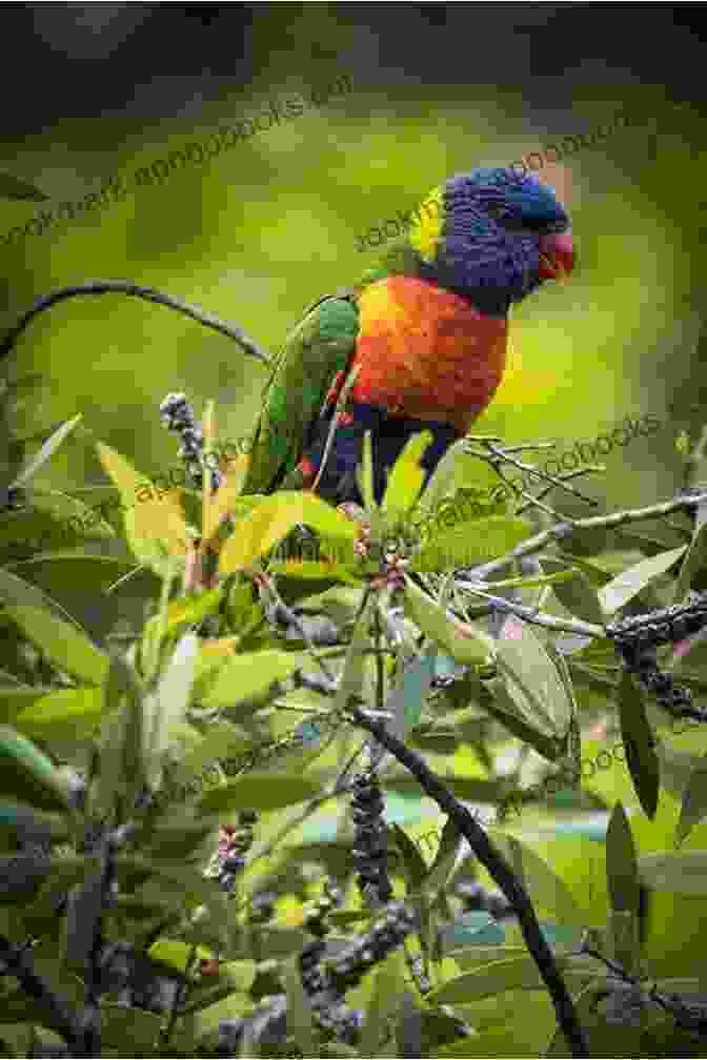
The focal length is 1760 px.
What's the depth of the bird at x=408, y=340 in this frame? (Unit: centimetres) 58.6
